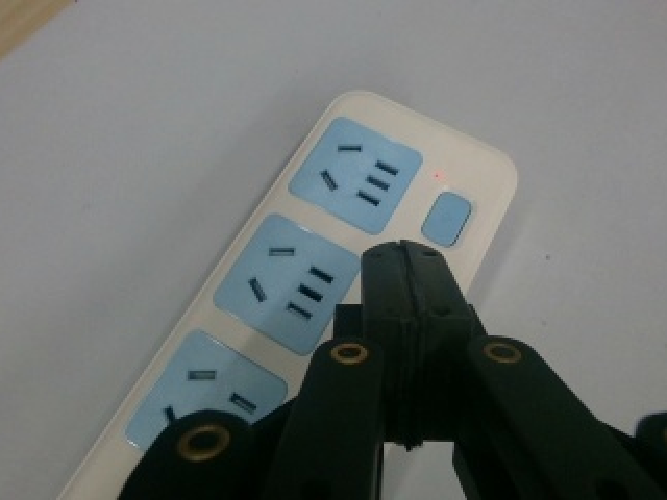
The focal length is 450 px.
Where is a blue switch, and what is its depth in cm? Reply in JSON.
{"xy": [447, 217], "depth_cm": 14.4}
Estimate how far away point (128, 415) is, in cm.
12.3
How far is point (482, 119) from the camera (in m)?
0.191
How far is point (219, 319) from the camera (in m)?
0.132
